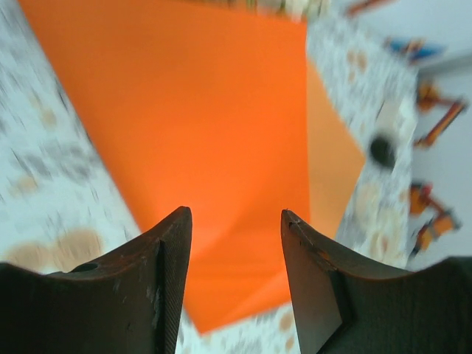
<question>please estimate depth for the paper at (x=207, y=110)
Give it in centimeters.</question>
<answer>30.2 centimeters</answer>
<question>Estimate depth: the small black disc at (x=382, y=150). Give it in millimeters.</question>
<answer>600 millimeters</answer>
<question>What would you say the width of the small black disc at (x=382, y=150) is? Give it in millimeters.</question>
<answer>59 millimeters</answer>
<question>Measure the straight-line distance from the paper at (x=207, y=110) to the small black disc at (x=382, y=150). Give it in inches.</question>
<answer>17.8 inches</answer>
